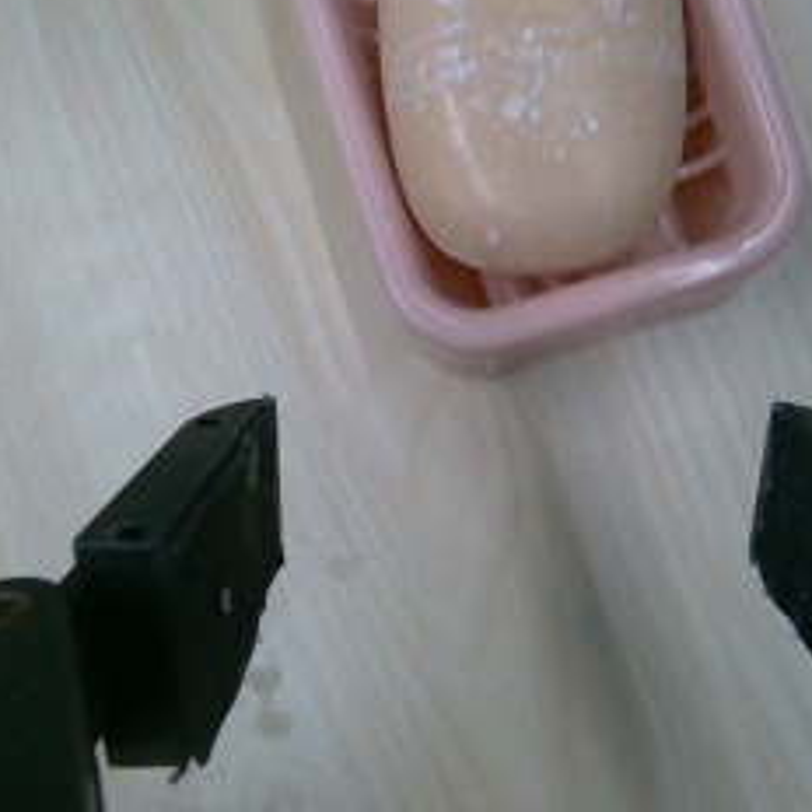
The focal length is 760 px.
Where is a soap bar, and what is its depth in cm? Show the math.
Location: (533, 57)
Edges: (386, 122), (680, 122)
Size in the image = 680 - 386 = 294 px
Real size ≈ 5.5 cm
Distance from the camera = focal length × real size / size in the image = 760 × 5.5 / 294 = 14.2 cm
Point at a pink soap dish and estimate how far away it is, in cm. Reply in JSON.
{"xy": [488, 320], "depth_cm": 14.6}
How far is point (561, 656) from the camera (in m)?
0.17
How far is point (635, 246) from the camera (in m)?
0.16
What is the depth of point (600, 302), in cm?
14.5
